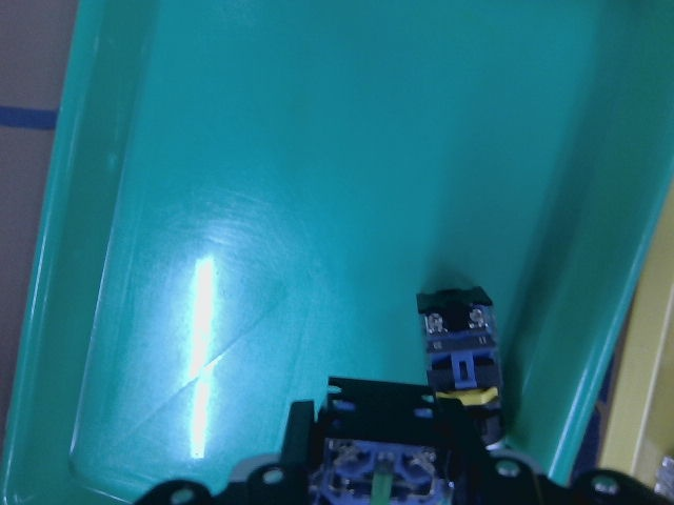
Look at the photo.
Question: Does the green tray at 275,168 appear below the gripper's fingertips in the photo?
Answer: No.

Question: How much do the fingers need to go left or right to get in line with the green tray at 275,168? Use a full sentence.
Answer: The lateral move that lines the hand up with the green tray at 275,168 is 1.7 inches left.

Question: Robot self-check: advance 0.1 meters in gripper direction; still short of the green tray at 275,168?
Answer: No

